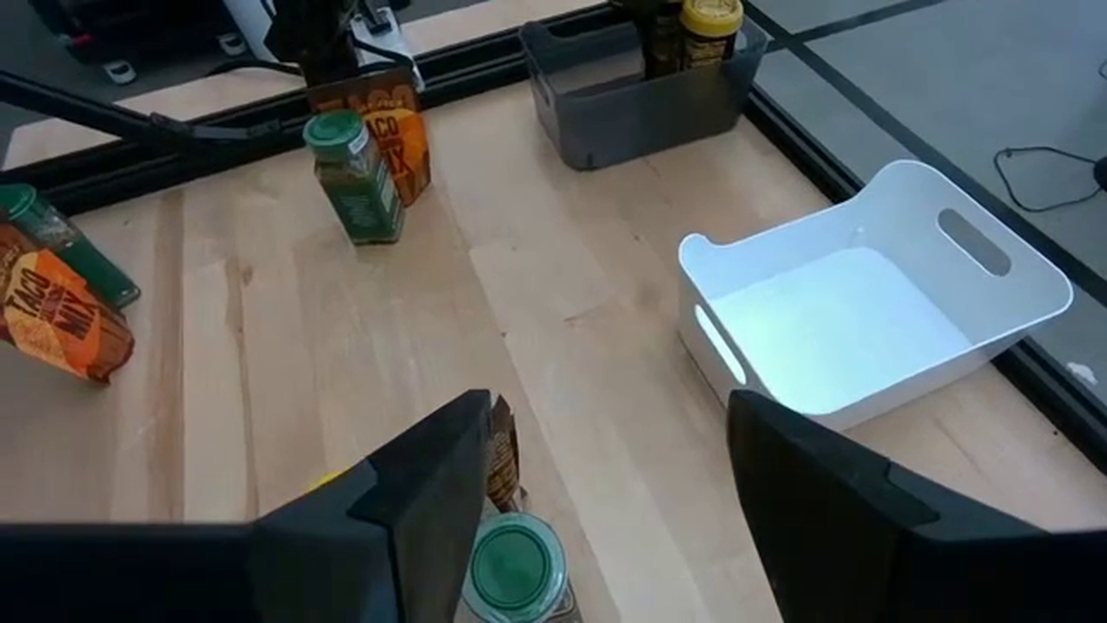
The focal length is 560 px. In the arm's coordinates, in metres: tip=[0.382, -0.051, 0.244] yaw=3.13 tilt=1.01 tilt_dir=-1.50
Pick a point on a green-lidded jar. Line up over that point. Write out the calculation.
Green-lidded jar: pixel (351, 166)
Spot straight below the gripper: (635, 618)
Error right in the image ≈ -0.183 m
Error up in the image ≈ 0.286 m
Image right, in the arm's axes = (cos(yaw), sin(yaw)) = (cos(3.13), sin(3.13)) = (-1.000, 0.012)
Image up, in the arm's axes = (-sin(yaw), cos(yaw)) = (-0.012, -1.000)
Move = error right × image right + error up × image up = -0.183 × (-1.000, 0.012) + 0.286 × (-0.012, -1.000) = (0.180, -0.288) m
Target = tip + move = (0.382, -0.051) + (0.180, -0.288) = (0.562, -0.339) m
Length of the move = √(0.180² + (-0.288)²) = 0.340 m
Lined up already (within 0.02 m)? 0.340 ≥ 0.02, so no
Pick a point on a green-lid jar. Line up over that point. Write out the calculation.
Green-lid jar: pixel (516, 578)
Spot straight below the gripper: (635, 618)
Error right in the image ≈ -0.046 m
Error up in the image ≈ -0.001 m
Image right, in the arm's axes = (cos(yaw), sin(yaw)) = (cos(3.13), sin(3.13)) = (-1.000, 0.012)
Image up, in the arm's axes = (-sin(yaw), cos(yaw)) = (-0.012, -1.000)
Move = error right × image right + error up × image up = -0.046 × (-1.000, 0.012) + (-0.001) × (-0.012, -1.000) = (0.046, 0.000) m
Target = tip + move = (0.382, -0.051) + (0.046, 0.000) = (0.428, -0.051) m
Length of the move = √(0.046² + 0.000²) = 0.046 m
Lined up already (within 0.02 m)? 0.046 ≥ 0.02, so no
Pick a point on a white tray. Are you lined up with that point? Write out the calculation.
White tray: pixel (851, 308)
Spot straight below the gripper: (635, 618)
Error right in the image ≈ 0.173 m
Error up in the image ≈ 0.197 m
Image right, in the arm's axes = (cos(yaw), sin(yaw)) = (cos(3.13), sin(3.13)) = (-1.000, 0.012)
Image up, in the arm's axes = (-sin(yaw), cos(yaw)) = (-0.012, -1.000)
Move = error right × image right + error up × image up = 0.173 × (-1.000, 0.012) + 0.197 × (-0.012, -1.000) = (-0.175, -0.195) m
Target = tip + move = (0.382, -0.051) + (-0.175, -0.195) = (0.207, -0.246) m
Length of the move = √((-0.175)² + (-0.195)²) = 0.262 m
Lined up (within 0.02 m)? 0.262 ≥ 0.02, so no
